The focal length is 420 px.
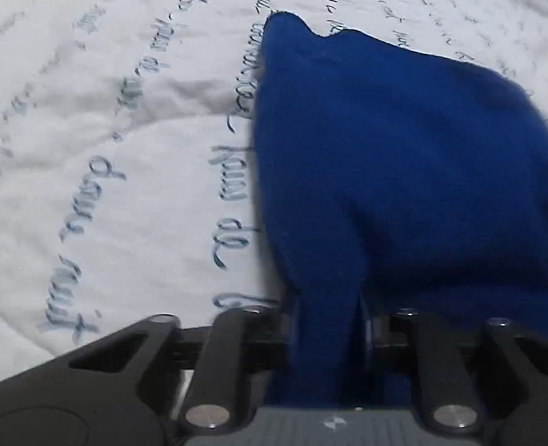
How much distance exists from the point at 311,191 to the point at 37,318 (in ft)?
0.392

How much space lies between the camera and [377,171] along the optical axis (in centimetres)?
17.6

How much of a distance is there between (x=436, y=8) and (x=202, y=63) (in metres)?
0.356

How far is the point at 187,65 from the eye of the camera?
0.818 feet

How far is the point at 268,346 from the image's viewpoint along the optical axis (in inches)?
3.79

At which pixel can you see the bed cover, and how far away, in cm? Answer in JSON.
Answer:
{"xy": [54, 109], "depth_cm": 20.5}

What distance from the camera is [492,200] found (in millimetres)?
183

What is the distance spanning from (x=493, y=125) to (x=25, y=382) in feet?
0.825

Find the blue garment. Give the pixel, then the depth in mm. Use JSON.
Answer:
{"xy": [395, 166], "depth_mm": 183}

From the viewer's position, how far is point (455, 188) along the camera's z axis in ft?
0.596

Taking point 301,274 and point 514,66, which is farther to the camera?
point 514,66

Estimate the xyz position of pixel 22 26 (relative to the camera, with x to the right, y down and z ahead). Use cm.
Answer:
(-19.5, -13.9, 25.0)

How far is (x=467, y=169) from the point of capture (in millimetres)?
193

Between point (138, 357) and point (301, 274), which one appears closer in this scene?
point (138, 357)

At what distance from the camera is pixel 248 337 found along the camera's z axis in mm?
93

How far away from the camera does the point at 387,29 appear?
1.188 feet

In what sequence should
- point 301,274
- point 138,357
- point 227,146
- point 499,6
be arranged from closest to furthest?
point 138,357 → point 301,274 → point 227,146 → point 499,6

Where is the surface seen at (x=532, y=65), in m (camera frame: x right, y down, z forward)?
(0.305, -0.188, 0.412)

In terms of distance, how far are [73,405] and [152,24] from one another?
0.286 meters
